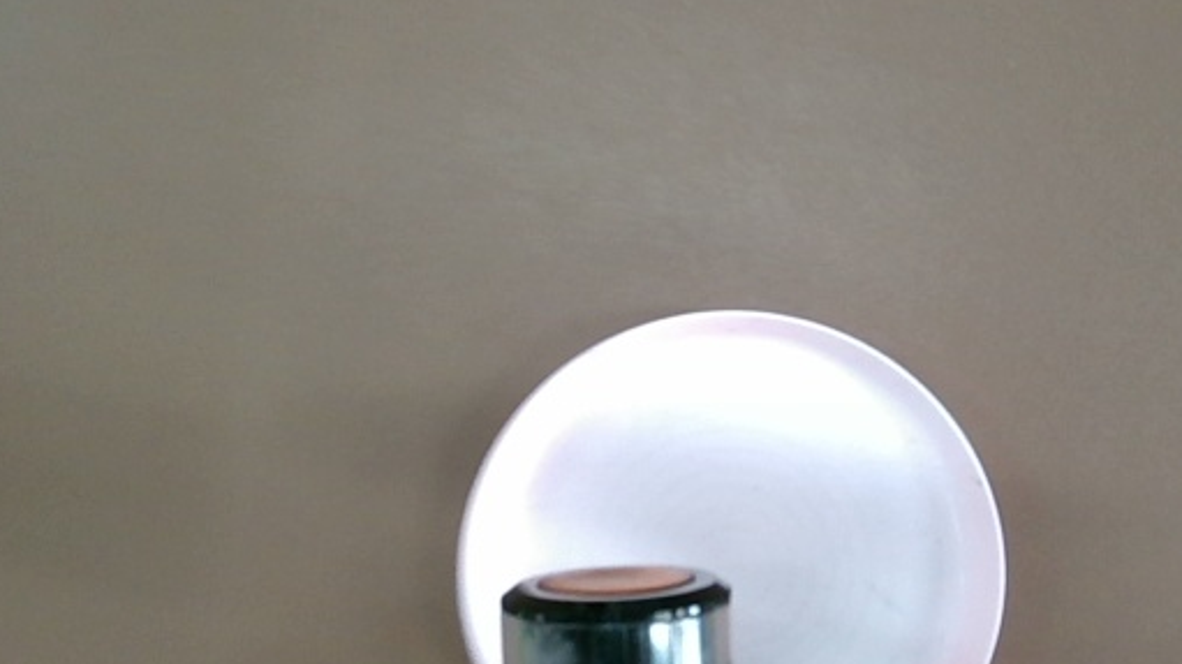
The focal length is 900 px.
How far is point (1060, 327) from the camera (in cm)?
30.7
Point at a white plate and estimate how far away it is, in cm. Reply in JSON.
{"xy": [762, 449], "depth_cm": 31.3}
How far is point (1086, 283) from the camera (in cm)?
30.5
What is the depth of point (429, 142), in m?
0.306
